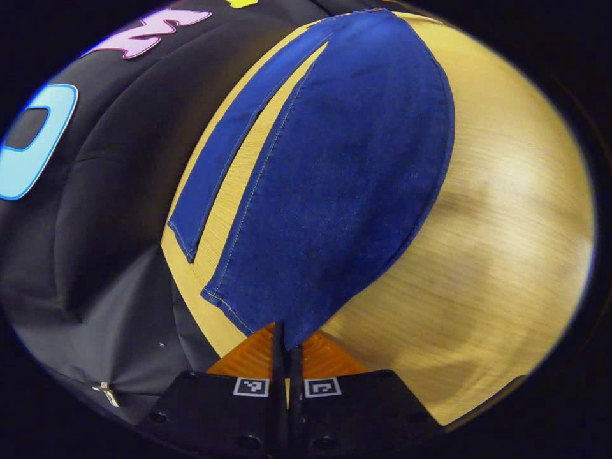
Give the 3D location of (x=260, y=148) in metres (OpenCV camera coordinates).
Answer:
(-0.056, -0.117, 0.236)

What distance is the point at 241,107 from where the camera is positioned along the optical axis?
1.065 feet

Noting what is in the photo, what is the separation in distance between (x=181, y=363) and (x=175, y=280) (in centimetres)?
31.7

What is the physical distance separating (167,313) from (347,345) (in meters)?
0.563

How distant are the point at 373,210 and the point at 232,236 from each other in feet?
0.490

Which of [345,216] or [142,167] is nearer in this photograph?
[345,216]

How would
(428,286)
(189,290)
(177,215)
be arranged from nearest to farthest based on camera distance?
(428,286)
(189,290)
(177,215)

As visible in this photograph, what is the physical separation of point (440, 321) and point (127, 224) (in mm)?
593

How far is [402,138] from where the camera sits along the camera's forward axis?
0.110m

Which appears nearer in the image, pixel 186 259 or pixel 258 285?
pixel 258 285

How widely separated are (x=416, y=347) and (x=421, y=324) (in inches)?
0.62

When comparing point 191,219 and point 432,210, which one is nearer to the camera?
point 432,210

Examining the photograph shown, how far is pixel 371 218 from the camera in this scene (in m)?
0.118

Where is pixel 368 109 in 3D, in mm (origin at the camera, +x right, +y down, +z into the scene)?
(53, -111, 134)

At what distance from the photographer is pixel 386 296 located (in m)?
0.103

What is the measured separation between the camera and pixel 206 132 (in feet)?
1.419

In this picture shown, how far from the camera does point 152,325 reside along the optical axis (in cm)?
38.4

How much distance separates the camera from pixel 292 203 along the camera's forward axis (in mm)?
164

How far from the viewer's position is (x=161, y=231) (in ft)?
1.560

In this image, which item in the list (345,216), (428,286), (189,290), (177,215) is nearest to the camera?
(428,286)

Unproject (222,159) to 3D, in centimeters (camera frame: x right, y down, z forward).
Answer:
(-13.6, -13.4, 30.2)

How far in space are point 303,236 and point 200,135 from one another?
20.31 inches

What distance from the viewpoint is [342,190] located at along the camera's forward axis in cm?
13.7
